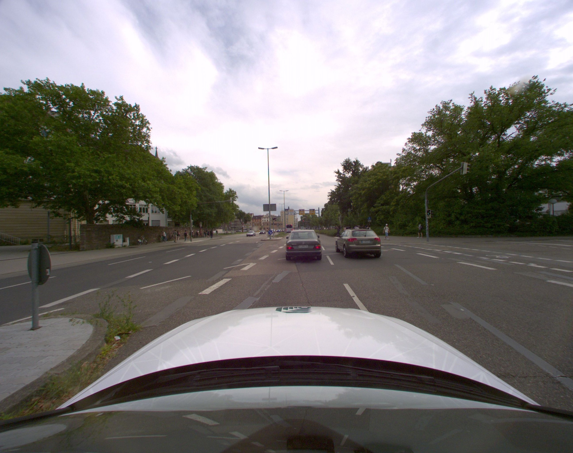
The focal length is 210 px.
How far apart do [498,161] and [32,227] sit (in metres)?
54.7

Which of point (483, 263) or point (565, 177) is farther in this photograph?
point (565, 177)

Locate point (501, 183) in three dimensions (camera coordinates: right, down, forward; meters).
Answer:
(22.96, -4.47, 23.34)

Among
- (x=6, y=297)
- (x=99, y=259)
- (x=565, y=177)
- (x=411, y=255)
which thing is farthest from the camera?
(x=565, y=177)

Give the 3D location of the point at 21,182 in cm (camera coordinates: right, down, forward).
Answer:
(-2152, -339, 1713)

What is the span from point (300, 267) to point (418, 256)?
6.41 m

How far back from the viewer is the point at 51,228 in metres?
29.7

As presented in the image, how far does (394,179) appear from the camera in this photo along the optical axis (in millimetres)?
33876

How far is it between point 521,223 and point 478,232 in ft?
12.7

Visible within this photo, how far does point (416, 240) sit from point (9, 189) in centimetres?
3498

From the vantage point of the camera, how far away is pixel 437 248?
1382 centimetres

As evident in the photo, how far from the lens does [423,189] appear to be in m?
31.9

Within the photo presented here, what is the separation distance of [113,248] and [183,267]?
17.1 m

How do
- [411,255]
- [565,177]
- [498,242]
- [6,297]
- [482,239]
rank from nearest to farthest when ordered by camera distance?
[6,297]
[411,255]
[498,242]
[482,239]
[565,177]

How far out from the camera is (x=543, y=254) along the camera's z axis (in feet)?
35.6

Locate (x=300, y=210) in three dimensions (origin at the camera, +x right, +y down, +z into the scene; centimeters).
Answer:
(303, -439, 6687)

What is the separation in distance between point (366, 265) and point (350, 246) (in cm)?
183

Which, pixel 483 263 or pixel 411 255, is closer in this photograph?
pixel 483 263

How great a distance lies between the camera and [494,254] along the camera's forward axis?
36.0ft

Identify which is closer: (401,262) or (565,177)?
(401,262)

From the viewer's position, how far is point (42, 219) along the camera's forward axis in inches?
1152

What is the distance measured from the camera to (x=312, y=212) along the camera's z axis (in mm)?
67047

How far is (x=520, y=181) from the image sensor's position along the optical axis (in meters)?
23.6
